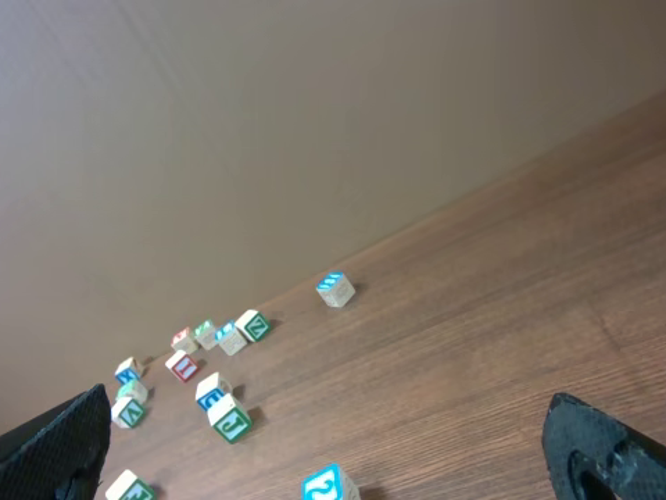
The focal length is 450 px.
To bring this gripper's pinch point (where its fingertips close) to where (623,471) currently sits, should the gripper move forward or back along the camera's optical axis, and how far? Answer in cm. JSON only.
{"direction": "back", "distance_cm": 2.4}

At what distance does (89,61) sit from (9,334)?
1.632ft

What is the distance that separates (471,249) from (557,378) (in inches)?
8.17

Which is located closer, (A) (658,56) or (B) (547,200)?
(B) (547,200)

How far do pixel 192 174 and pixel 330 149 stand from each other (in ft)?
0.635

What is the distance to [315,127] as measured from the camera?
0.576m

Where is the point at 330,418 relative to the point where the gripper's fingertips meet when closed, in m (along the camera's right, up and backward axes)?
(0.000, -0.112, -0.296)

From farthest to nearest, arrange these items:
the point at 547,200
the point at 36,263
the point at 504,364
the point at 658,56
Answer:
the point at 36,263 → the point at 658,56 → the point at 547,200 → the point at 504,364

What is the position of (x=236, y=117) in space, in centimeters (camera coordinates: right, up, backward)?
(-12.4, 17.0, -57.5)

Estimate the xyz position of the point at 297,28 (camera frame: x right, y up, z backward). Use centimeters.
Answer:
(-4.2, 26.0, -52.6)

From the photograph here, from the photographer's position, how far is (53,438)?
75 mm

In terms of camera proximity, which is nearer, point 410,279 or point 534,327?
point 534,327

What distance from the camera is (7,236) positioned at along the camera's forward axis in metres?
0.670

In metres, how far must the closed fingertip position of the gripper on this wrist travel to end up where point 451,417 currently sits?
0.256

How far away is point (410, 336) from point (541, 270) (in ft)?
0.430

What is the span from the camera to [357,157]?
591 millimetres

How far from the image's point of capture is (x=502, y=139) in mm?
572

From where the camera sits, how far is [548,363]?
312 millimetres

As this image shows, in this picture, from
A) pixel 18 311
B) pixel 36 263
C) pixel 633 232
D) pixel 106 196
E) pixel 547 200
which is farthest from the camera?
pixel 18 311

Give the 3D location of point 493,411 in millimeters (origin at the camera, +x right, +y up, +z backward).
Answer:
(109, -110, -306)

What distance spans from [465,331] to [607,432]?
0.321 metres

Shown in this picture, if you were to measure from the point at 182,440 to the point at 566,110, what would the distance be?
0.596m

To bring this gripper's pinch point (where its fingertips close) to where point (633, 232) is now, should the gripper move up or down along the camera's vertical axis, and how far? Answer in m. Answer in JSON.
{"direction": "up", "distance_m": 0.049}

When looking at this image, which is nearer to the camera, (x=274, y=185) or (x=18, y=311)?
(x=274, y=185)

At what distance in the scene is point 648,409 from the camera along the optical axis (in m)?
0.251

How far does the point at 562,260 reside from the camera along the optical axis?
0.391m

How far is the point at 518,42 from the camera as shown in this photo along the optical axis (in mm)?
521
